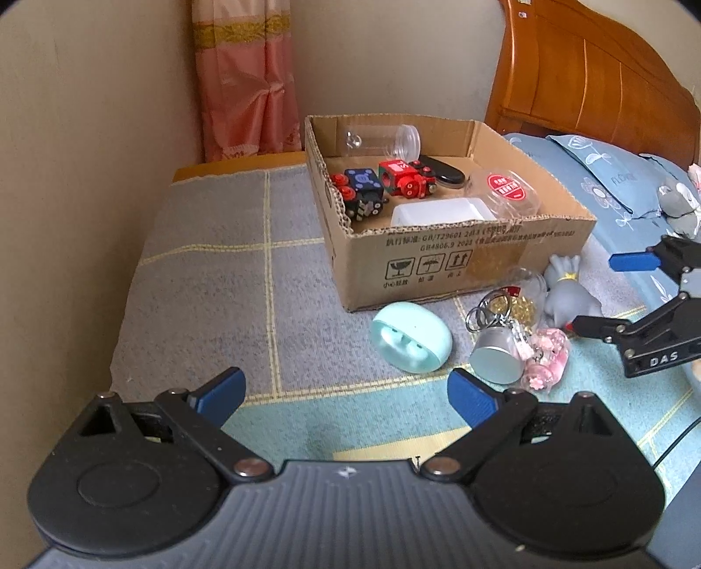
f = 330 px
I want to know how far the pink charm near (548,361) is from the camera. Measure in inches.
I'd estimate 8 inches.
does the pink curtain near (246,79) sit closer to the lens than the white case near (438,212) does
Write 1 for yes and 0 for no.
0
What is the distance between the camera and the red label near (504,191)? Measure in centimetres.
The depth is 29 centimetres.
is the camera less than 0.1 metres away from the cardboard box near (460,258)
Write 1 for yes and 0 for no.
0
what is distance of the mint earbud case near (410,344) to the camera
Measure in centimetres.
22 centimetres, roughly.
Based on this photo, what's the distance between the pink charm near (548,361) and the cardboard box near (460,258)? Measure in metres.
Just about 0.10 metres.
